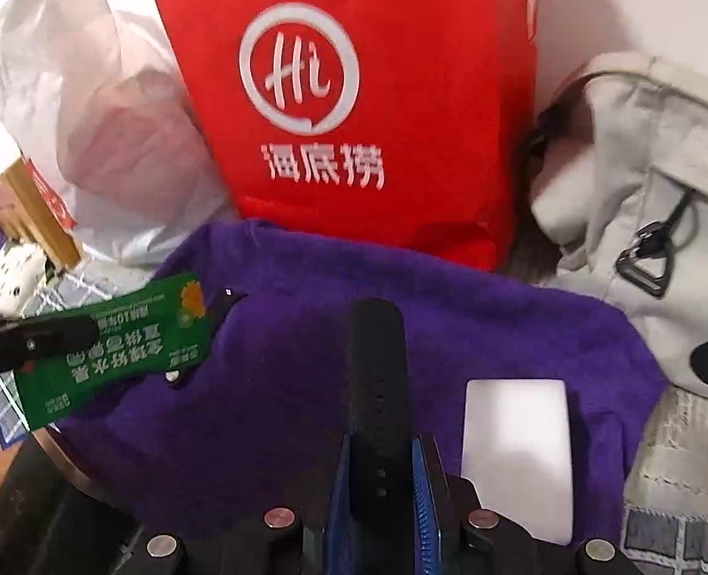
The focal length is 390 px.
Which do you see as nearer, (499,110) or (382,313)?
(382,313)

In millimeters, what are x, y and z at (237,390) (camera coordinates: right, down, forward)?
(-74, 63, 230)

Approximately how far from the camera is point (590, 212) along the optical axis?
0.188 m

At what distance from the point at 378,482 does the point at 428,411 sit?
0.101 metres

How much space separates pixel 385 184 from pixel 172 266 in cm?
18.5

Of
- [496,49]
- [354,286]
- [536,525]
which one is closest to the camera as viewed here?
[536,525]

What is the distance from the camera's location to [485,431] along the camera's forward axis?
15.6cm

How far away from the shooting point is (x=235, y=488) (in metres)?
0.183

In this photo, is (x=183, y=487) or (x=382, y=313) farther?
(x=183, y=487)

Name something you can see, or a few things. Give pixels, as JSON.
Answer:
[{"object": "dark box", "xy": [42, 534]}]

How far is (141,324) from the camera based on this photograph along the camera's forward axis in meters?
0.186

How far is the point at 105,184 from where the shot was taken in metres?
0.270

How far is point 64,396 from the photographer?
150mm

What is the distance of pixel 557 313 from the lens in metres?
0.195

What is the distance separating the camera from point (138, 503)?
0.159 m

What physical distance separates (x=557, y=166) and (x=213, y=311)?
26.4cm

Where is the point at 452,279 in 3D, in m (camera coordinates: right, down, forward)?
(0.059, -0.006, 0.226)

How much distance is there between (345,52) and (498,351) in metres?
0.189
